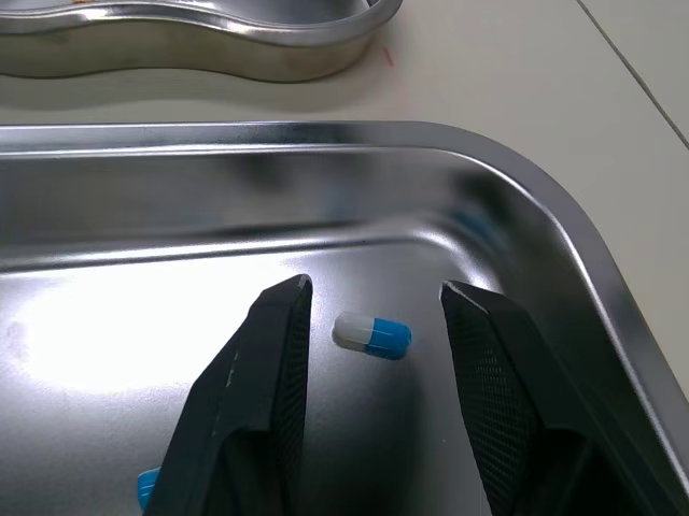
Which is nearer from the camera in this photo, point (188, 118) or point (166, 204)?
point (166, 204)

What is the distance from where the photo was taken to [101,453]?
0.293 ft

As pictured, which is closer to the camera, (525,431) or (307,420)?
(525,431)

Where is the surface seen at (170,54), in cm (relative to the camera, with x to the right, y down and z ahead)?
(-5.7, -6.8, 13.7)

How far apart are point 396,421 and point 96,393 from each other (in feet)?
0.23

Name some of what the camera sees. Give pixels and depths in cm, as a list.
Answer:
- blue-white capsule (374, 334): 11.0 cm

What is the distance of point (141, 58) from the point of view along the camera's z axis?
0.14m

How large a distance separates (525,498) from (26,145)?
0.396 feet

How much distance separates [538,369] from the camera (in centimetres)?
6.2

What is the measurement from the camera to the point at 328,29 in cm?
13.4

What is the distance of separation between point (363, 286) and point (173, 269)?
0.05 metres

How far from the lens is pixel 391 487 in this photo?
0.10 metres

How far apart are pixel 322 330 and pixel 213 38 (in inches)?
3.79

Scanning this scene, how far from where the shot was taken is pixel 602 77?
7.75 inches

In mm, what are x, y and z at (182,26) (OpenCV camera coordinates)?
(-49, -71, 125)

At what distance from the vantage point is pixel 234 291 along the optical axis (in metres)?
0.11

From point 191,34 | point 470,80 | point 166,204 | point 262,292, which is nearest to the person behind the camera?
point 262,292

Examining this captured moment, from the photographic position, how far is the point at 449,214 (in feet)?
0.41
